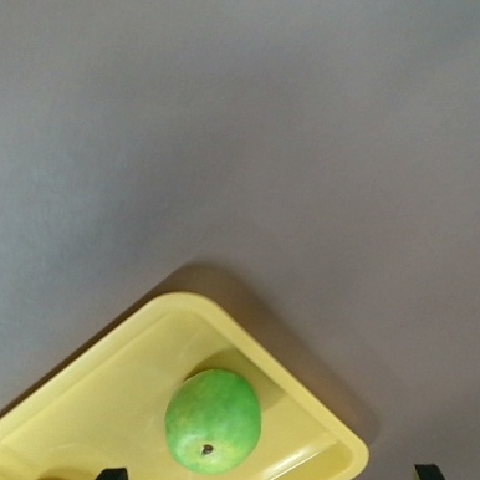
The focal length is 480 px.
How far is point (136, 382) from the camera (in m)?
0.421
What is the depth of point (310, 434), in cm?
47.3
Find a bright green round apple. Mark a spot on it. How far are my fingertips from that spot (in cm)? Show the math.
Where the fingertips would meet: at (272, 475), depth: about 16.4 cm
Bright green round apple: at (214, 415), depth: about 37.0 cm
Forward = object depth - fingertip depth = 37.0 - 16.4 = 20.6 cm
Right of the fingertips: about -5.8 cm
Down from the fingertips: about 2.9 cm
Straight-line distance = sqrt(forward^2 + right^2 + down^2) = sqrt(20.6^2 + (-5.8)^2 + 2.9^2) = 21.6 cm
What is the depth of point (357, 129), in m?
0.321
